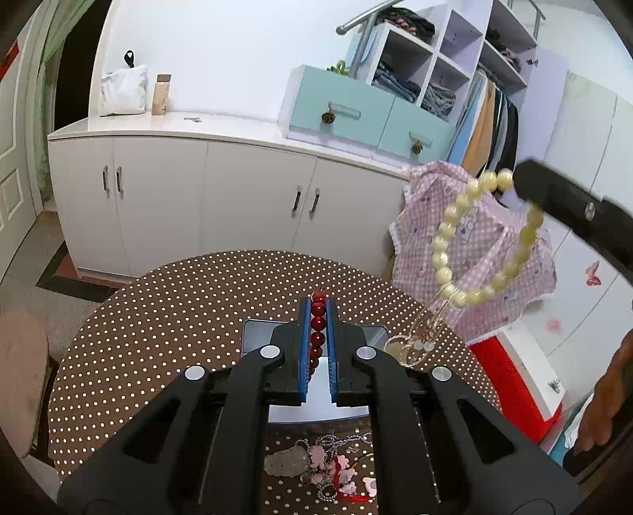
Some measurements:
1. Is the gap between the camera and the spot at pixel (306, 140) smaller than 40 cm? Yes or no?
No.
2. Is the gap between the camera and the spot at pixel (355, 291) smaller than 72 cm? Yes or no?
Yes.
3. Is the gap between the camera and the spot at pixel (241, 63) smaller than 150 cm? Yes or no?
Yes.
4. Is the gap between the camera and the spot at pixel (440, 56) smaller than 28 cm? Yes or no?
No.
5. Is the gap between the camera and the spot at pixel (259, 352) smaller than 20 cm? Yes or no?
Yes.
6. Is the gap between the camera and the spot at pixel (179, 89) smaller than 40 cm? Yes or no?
No.
